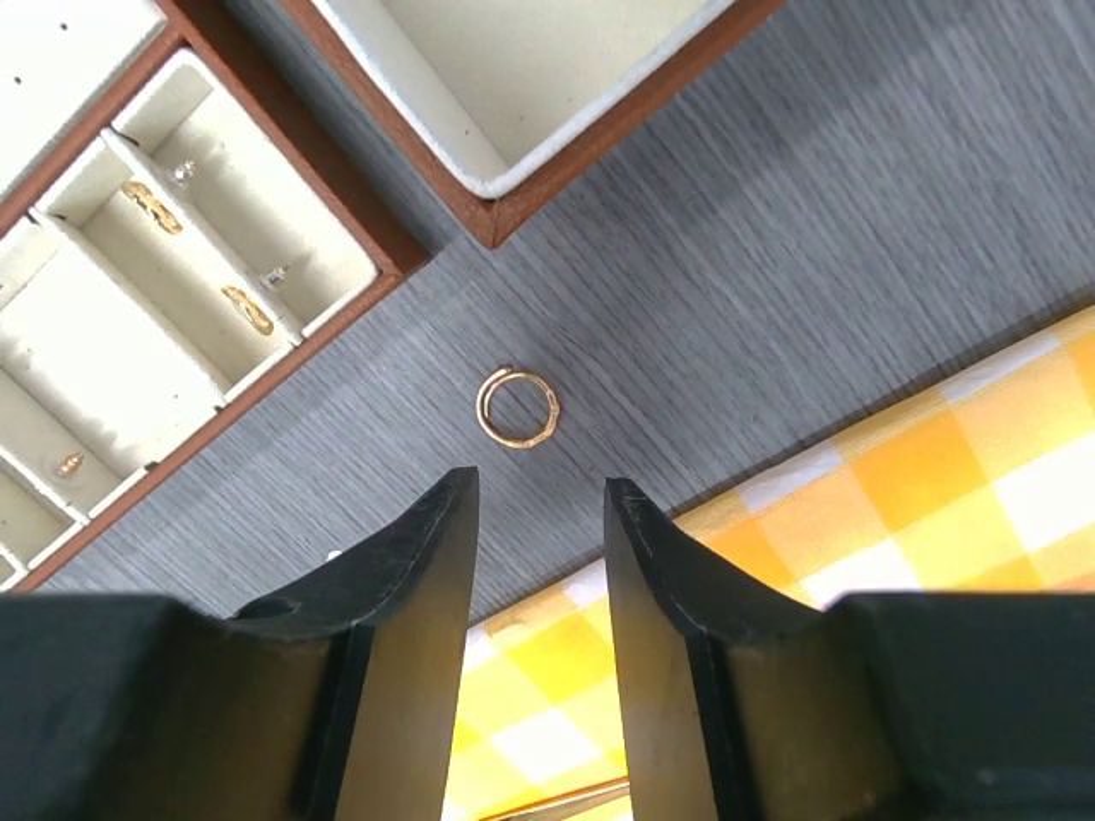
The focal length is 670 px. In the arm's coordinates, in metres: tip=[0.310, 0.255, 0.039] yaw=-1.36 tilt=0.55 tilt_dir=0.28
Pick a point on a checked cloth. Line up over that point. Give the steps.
Checked cloth: pixel (958, 481)
Where the gripper would land: (543, 449)
Offset right in the image ≈ 0.103 m
Offset up in the image ≈ -0.004 m
Image right, in the arm's axes = (cos(yaw), sin(yaw)) = (cos(-1.36), sin(-1.36)) = (0.209, -0.978)
Image up, in the arm's axes = (-sin(yaw), cos(yaw)) = (0.978, 0.209)
Move = offset right × image right + offset up × image up = 0.103 × (0.209, -0.978) + (-0.004) × (0.978, 0.209) = (0.018, -0.102) m
New position = tip + move = (0.310, 0.255) + (0.018, -0.102) = (0.328, 0.153) m
Length of the move = √(0.018² + (-0.102)²) = 0.104 m
Lined up before moving (within 0.02 m)? 0.104 ≥ 0.02, so no
